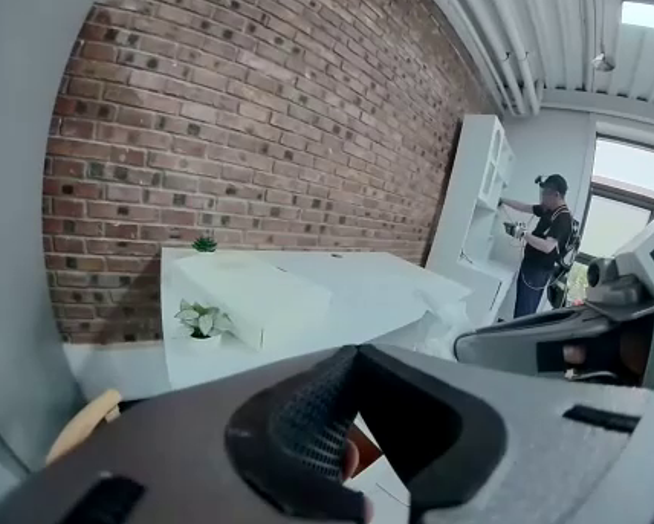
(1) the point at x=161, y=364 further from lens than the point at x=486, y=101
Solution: No
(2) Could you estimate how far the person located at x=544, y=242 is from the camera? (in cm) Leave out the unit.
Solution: 140.5
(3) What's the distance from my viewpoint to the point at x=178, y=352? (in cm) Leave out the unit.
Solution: 35.9
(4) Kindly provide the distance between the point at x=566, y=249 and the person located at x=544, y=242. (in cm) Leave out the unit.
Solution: 26.1
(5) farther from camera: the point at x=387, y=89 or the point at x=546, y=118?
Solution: point at x=546, y=118
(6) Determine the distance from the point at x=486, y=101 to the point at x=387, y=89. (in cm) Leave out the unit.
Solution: 177.4
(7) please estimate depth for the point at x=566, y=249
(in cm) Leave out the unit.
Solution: 136.6
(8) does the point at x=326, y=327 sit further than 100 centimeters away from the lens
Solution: No
